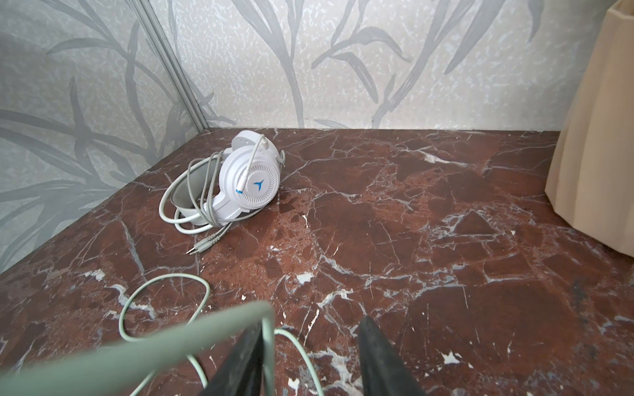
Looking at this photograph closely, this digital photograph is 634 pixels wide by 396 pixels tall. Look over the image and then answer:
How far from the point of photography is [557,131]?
14.70 inches

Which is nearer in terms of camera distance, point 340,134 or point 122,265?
point 122,265

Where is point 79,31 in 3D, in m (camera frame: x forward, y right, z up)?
(0.509, -0.523, 0.360)

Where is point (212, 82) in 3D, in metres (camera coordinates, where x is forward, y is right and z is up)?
(0.672, -0.291, 0.331)

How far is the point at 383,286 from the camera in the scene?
0.814ft

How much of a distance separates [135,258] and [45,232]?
0.341 metres

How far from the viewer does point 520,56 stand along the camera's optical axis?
0.371m

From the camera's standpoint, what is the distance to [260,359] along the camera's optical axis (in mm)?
81

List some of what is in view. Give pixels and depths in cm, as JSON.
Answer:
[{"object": "white headphones", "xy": [253, 181], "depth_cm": 33.6}]

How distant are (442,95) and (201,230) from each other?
1.674ft

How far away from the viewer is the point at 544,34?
0.347 metres

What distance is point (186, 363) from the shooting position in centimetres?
23.3

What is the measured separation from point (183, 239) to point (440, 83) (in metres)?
0.549

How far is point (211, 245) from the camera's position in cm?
34.5

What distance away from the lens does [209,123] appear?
30.93 inches

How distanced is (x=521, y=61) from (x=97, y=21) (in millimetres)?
895

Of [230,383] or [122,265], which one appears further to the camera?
[122,265]

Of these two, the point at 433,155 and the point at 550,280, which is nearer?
the point at 550,280
